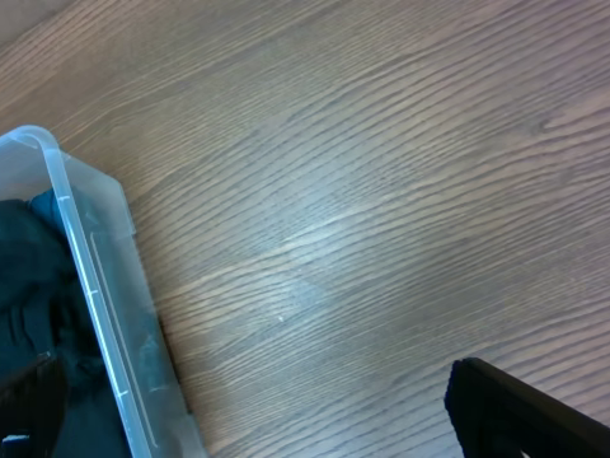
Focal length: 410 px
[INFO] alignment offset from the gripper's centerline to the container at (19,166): left: 8.7 in, then down: 1.4 in
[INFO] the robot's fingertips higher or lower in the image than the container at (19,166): lower
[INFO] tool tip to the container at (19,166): 14.5 in
